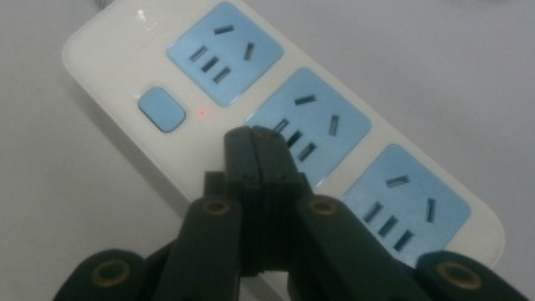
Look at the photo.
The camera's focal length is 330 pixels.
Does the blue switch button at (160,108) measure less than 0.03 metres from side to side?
yes

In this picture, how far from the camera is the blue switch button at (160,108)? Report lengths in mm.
121 millimetres

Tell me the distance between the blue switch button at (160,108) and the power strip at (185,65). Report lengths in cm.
1.9 centimetres

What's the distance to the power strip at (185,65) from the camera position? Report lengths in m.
0.125 metres

